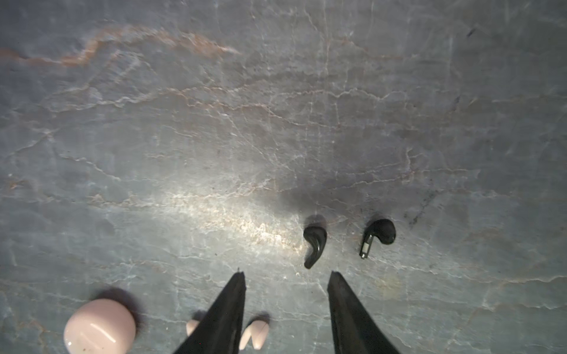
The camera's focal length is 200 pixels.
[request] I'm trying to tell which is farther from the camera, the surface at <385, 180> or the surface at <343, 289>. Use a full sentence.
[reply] Comparing how far the surface at <385, 180> and the surface at <343, 289> are from the camera, the farther is the surface at <385, 180>.
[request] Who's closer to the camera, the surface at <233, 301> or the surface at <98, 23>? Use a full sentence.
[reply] Of the surface at <233, 301> and the surface at <98, 23>, the one in front from the camera's view is the surface at <233, 301>.
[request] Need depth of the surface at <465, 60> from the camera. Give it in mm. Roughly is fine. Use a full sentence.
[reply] Judging by eye, the surface at <465, 60> is 121 mm from the camera.
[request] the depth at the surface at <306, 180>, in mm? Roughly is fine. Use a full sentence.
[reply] Measured from the camera, the surface at <306, 180> is 139 mm away.
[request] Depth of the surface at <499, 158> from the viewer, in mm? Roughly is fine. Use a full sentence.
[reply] The camera is separated from the surface at <499, 158> by 130 mm.
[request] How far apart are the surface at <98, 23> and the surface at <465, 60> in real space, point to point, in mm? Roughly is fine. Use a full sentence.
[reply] A string stretched from the surface at <98, 23> to the surface at <465, 60> would measure 233 mm.
